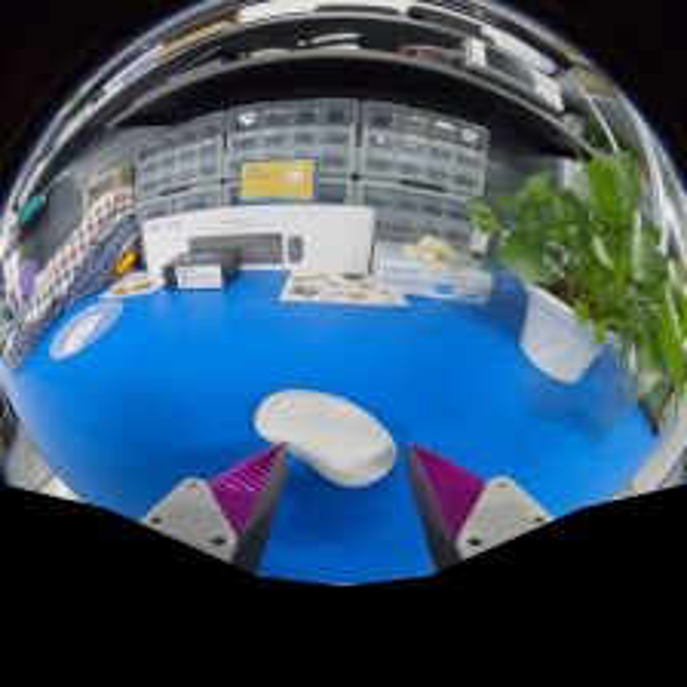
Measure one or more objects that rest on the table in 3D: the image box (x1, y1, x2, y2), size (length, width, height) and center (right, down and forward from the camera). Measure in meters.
- white computer mouse: [255, 390, 396, 488], [0.112, 0.057, 0.029], [-0.015, 0.073, 0.204] m

